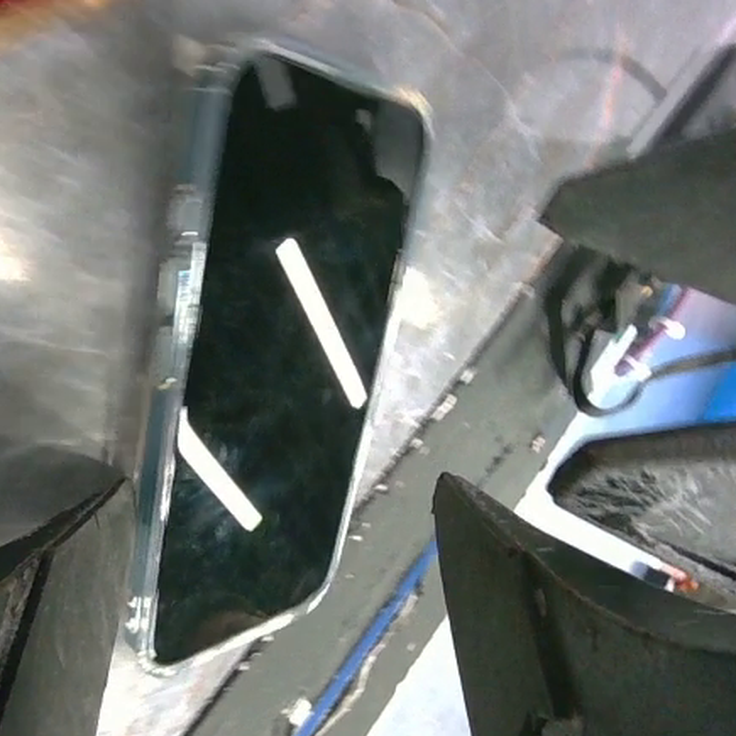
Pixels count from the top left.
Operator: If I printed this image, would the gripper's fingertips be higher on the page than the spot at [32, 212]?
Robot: No.
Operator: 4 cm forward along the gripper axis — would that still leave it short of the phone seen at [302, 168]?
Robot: Yes.
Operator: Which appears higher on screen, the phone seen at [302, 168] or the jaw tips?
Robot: The phone seen at [302, 168].
